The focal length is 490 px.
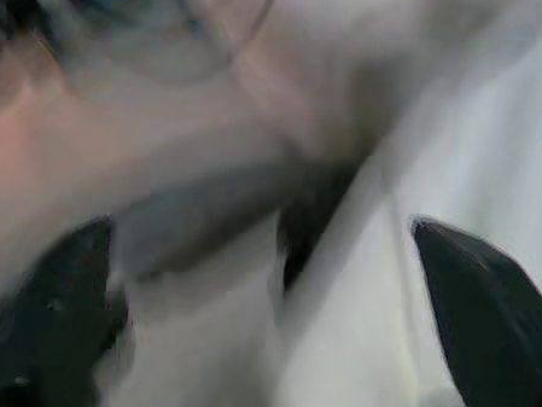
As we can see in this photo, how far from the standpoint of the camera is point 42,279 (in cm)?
7.7

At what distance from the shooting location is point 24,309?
7.1 centimetres

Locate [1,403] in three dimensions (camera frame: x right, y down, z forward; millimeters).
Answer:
(-35, 26, 63)

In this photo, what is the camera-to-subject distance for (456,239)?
9.7cm

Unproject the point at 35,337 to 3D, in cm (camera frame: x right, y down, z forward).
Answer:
(-3.4, 1.9, 6.9)

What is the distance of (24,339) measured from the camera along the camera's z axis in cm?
6.7

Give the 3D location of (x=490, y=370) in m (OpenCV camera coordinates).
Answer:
(0.035, 0.027, 0.084)

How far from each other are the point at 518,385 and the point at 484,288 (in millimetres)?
15

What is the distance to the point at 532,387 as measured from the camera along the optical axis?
7.3cm

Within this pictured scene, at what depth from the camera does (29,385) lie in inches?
2.54

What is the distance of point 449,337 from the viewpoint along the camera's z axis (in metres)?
0.097

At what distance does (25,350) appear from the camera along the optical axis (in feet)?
0.219

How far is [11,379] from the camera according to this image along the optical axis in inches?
2.52
